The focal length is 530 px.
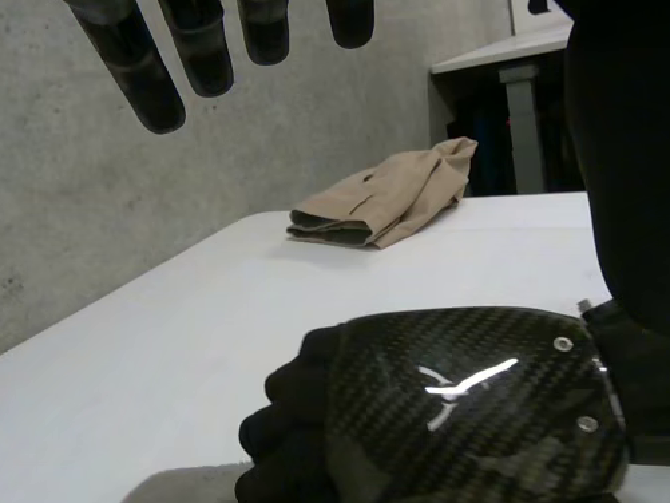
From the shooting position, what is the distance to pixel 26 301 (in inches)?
27.65

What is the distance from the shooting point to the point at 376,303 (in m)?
0.54

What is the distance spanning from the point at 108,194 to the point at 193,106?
0.23 metres

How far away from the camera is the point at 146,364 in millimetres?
541

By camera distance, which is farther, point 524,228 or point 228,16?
point 228,16

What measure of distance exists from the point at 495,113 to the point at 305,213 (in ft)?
4.75

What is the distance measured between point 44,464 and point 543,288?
0.45m

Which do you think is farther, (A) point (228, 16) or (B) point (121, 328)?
(A) point (228, 16)

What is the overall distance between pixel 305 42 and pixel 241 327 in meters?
0.83

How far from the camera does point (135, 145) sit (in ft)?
2.73

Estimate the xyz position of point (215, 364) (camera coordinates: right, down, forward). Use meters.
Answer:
(-0.112, 0.107, 0.504)

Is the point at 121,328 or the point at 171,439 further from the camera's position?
the point at 121,328

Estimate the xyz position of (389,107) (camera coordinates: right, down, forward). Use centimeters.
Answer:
(16.0, -41.6, 150.8)

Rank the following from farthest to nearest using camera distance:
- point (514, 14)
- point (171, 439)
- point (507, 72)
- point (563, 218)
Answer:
1. point (514, 14)
2. point (507, 72)
3. point (563, 218)
4. point (171, 439)

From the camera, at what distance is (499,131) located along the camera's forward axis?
197.8 cm

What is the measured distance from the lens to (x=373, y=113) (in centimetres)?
142.9

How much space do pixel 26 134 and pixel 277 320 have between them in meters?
0.43

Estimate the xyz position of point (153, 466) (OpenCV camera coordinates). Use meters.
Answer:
(-0.131, 0.155, 0.387)

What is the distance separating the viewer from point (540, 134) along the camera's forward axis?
1.75 meters

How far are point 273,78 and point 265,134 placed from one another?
4.85 inches

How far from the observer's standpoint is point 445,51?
6.081 feet

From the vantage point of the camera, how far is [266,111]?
107.9cm

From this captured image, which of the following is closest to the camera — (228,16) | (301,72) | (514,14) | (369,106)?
(228,16)
